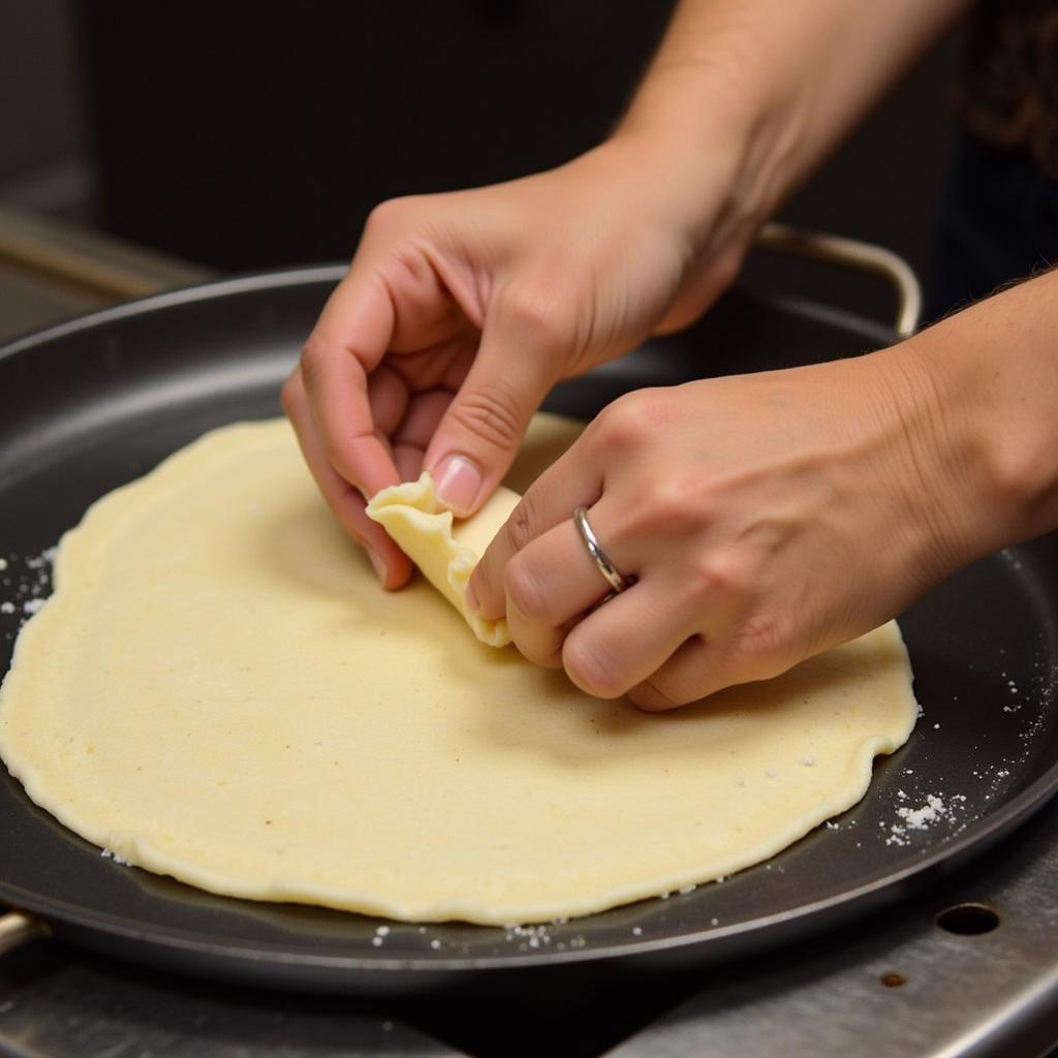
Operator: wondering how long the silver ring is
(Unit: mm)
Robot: 20 mm
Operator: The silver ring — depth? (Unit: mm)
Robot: 453 mm
